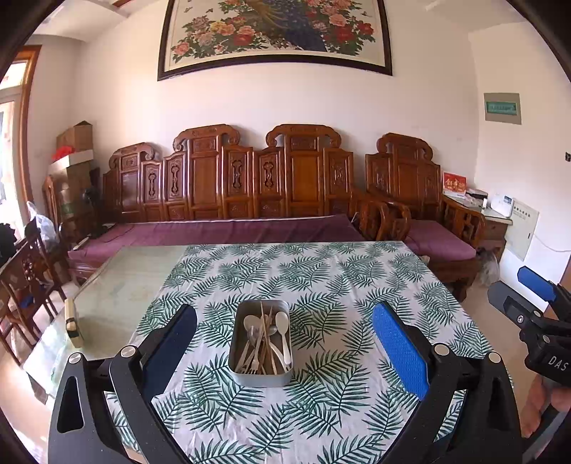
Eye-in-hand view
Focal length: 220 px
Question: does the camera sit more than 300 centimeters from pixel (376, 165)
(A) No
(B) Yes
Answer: (A) No

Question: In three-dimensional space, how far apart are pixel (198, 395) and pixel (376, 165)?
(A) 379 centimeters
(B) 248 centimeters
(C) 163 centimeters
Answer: (C) 163 centimeters

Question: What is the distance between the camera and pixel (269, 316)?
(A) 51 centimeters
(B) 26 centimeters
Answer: (A) 51 centimeters

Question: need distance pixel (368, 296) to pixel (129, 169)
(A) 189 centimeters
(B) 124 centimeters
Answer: (A) 189 centimeters

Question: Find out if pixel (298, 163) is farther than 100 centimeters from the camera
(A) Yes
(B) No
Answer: (A) Yes

